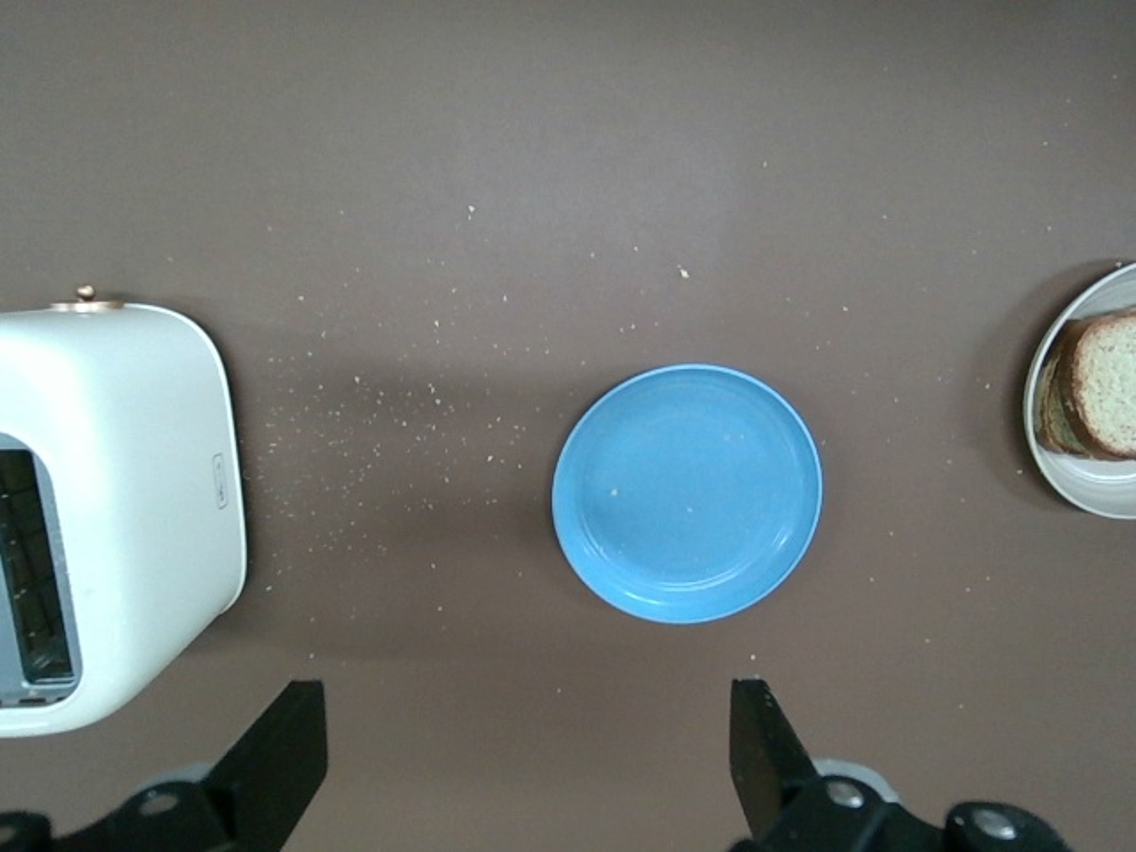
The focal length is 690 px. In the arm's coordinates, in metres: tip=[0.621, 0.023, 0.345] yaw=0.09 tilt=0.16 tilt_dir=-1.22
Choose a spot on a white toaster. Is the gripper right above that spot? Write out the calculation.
White toaster: at (119, 478)
Where the gripper would land: (539, 403)
Gap right in the picture ~ -0.217 m
Gap up in the picture ~ -0.005 m
Picture right, in the arm's axes = (cos(yaw), sin(yaw)) = (cos(0.09), sin(0.09)) = (0.996, 0.090)
Picture up, in the arm's axes = (-sin(yaw), cos(yaw)) = (-0.090, 0.996)
Move = gap right * picture right + gap up * picture up = -0.217 * (0.996, 0.090) + (-0.005) * (-0.090, 0.996) = (-0.216, -0.025) m
New position = tip + move = (0.621, 0.023) + (-0.216, -0.025) = (0.405, -0.002) m
Distance to move = sqrt((-0.216)**2 + (-0.025)**2) = 0.217 m
Lined up (within 0.02 m)? 0.217 >= 0.02, so no
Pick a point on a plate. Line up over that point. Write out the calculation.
Plate: at (687, 474)
Where the gripper would land: (539, 403)
Gap right in the picture ~ 0.109 m
Gap up in the picture ~ -0.056 m
Picture right, in the arm's axes = (cos(yaw), sin(yaw)) = (cos(0.09), sin(0.09)) = (0.996, 0.090)
Picture up, in the arm's axes = (-sin(yaw), cos(yaw)) = (-0.090, 0.996)
Move = gap right * picture right + gap up * picture up = 0.109 * (0.996, 0.090) + (-0.056) * (-0.090, 0.996) = (0.114, -0.046) m
New position = tip + move = (0.621, 0.023) + (0.114, -0.046) = (0.735, -0.023) m
Distance to move = sqrt(0.114**2 + (-0.046)**2) = 0.123 m
Lined up to begin with (within 0.02 m)? 0.123 >= 0.02, so no
